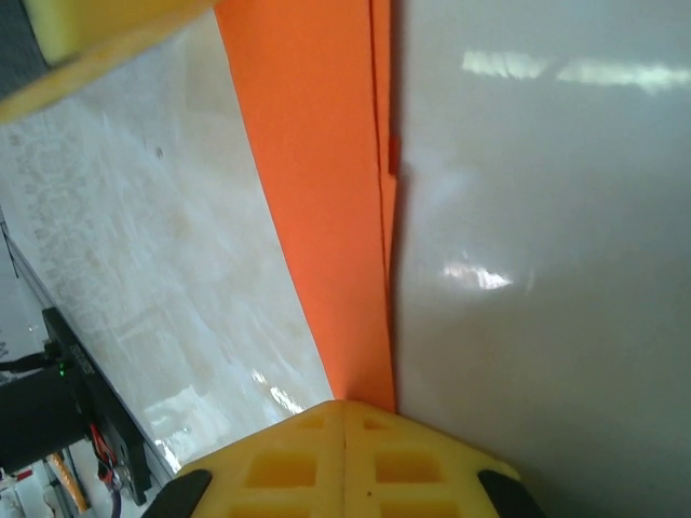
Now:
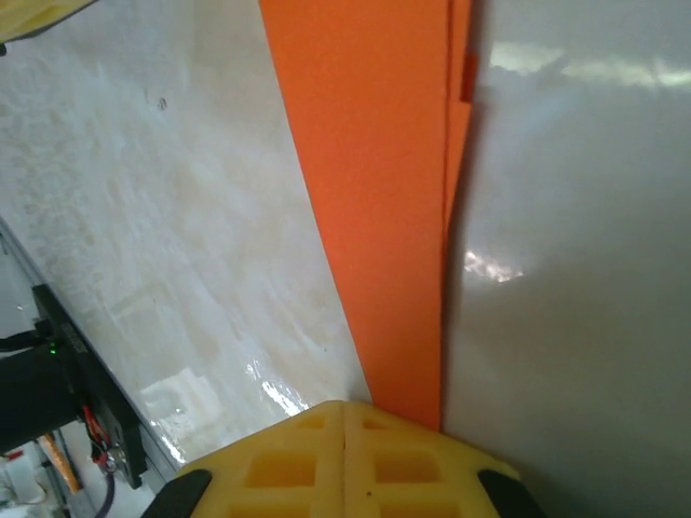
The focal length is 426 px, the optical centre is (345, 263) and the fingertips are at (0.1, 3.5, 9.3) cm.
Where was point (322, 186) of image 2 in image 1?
[289, 233]
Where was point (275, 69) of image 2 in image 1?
[250, 137]
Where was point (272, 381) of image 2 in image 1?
[261, 403]
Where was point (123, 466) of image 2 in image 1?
[128, 484]
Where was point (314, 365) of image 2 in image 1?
[294, 388]
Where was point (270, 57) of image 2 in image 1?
[243, 127]
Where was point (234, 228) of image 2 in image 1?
[222, 263]
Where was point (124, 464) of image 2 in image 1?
[129, 482]
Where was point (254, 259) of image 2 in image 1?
[239, 292]
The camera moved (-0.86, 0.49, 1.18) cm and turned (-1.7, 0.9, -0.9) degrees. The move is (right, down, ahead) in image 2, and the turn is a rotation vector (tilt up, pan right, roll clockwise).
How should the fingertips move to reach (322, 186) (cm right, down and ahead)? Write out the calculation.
In image 1: (289, 233)
Lens distortion: small
Corrected for the turn = (289, 233) rotated by (1.7, -0.9, 0.9) degrees = (283, 219)
Shift in x = 283 − 322 = -39 px
Pixels from centre = 283 − 345 = -62 px
Depth = (focal length × move right − pixels from centre × move ahead) ÷ shift = (426 × (-0.86) − (-62) × 1.18) ÷ (-39) = (-366.36 − (-73.16)) ÷ (-39) = -293.2 ÷ (-39) = 7.5 cm
Right of the camera = (x − centre x) × depth ÷ focal length = (322 − 345) × 7.5 ÷ 426 = -0.4 cm
Down from the camera = (y − centre y) × depth ÷ focal length = (186 − 263) × 7.5 ÷ 426 = -1.4 cm
Offset = (right, down, depth) − fingertips = (-0.4, -1.4, 7.5) − (0.1, 3.5, 9.3) = (-0.5, -4.9, -1.8) cm
Would closing now pinch that exact spot? no
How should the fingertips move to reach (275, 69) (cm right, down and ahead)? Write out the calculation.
In image 1: (250, 137)
Lens distortion: small
Corrected for the turn = (250, 137) rotated by (1.7, -0.9, 0.9) degrees = (244, 121)
Shift in y = 121 − 69 = 52 px
Pixels from centre = 121 − 263 = -142 px
Depth = (focal length × move down − pixels from centre × move ahead) ÷ shift = (426 × 0.49 − (-142) × 1.18) ÷ 52 = (208.74 − (-167.56)) ÷ 52 = 376.3 ÷ 52 = 7.2 cm
Right of the camera = (x − centre x) × depth ÷ focal length = (275 − 345) × 7.2 ÷ 426 = -1.2 cm
Down from the camera = (y − centre y) × depth ÷ focal length = (69 − 263) × 7.2 ÷ 426 = -3.3 cm
Offset = (right, down, depth) − fingertips = (-1.2, -3.3, 7.2) − (0.1, 3.5, 9.3) = (-1.3, -6.8, -2.1) cm
Would closing now pinch that exact spot? no
